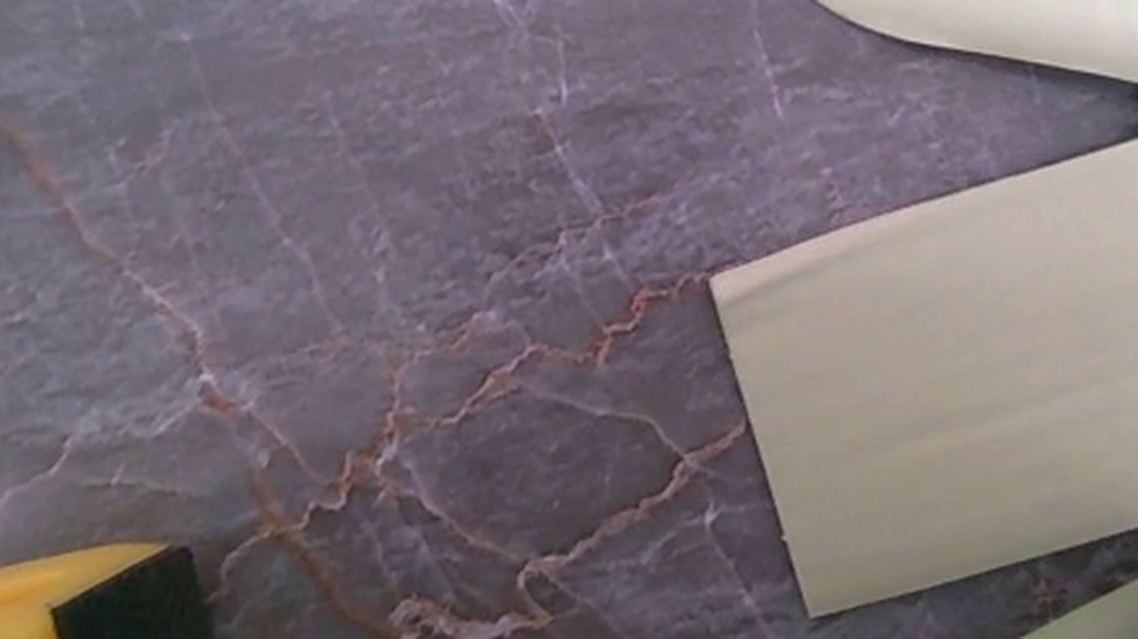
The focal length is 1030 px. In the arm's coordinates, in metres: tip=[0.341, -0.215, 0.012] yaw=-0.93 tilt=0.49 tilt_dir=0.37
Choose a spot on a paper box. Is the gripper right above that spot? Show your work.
Paper box: pixel (980, 390)
Where the gripper would land: (689, 576)
Offset right in the picture ≈ 0.029 m
Offset up in the picture ≈ 0.017 m
Picture right, in the arm's axes = (cos(yaw), sin(yaw)) = (cos(-0.93), sin(-0.93)) = (0.598, -0.802)
Picture up, in the arm's axes = (-sin(yaw), cos(yaw)) = (0.802, 0.598)
Move = offset right * picture right + offset up * picture up = 0.029 * (0.598, -0.802) + 0.017 * (0.802, 0.598) = (0.031, -0.013) m
Goal = tip + move = (0.341, -0.215) + (0.031, -0.013) = (0.372, -0.228) m
Distance to move = sqrt(0.031^2 + (-0.013)^2) = 0.034 m
Lined up (within 0.02 m)? 0.034 >= 0.02, so no
